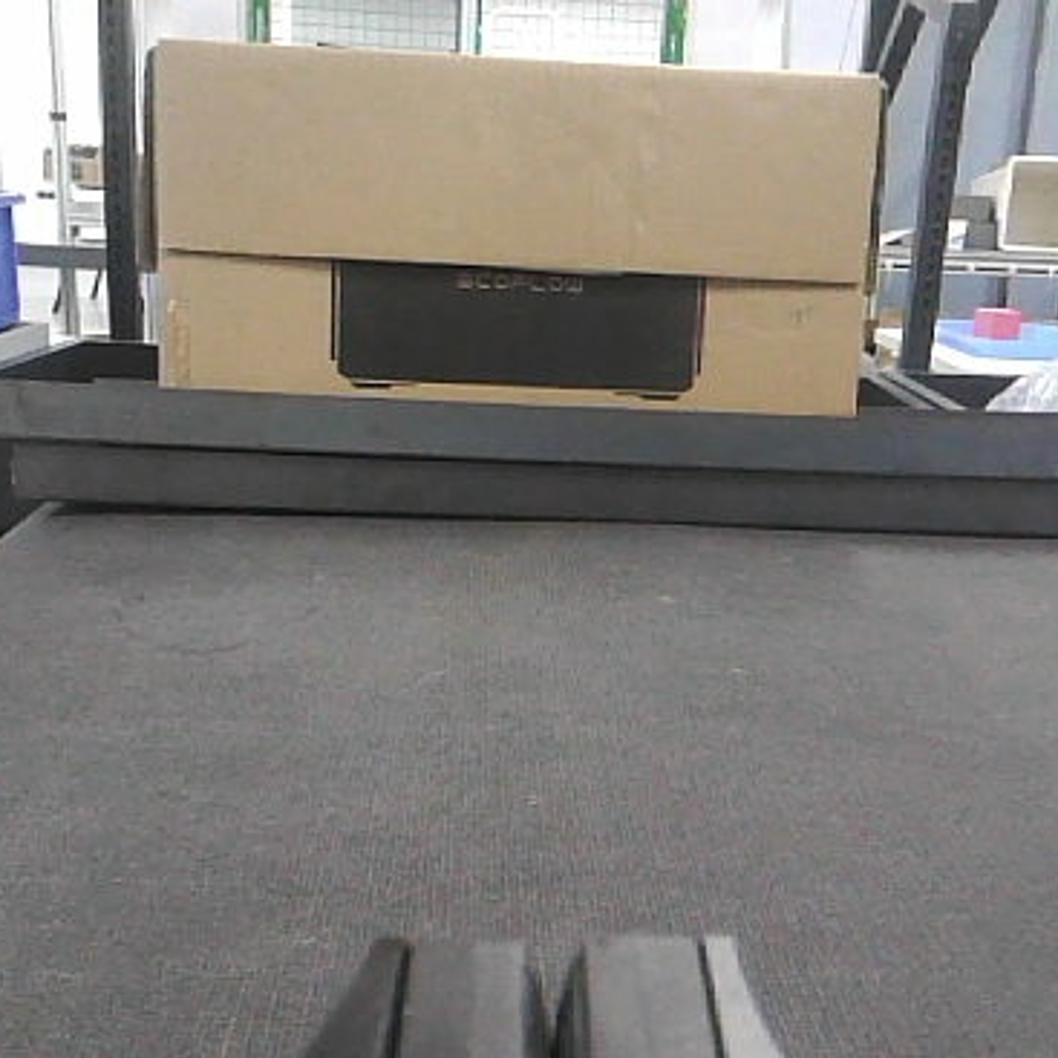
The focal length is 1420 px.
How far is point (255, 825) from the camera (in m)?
0.492
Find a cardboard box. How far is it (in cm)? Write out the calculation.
Pixel: (402, 223)
Opposite edges: (158, 212), (863, 248)
Size in pixels = √((863 − 158)² + (248 − 212)²) = 706 px
Real size ≈ 44.1 cm
Depth = focal length × real size / size in pixels = 1420 × 44.1 / 706 = 88.7 cm
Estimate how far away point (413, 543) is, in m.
0.860
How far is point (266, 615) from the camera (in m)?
0.721
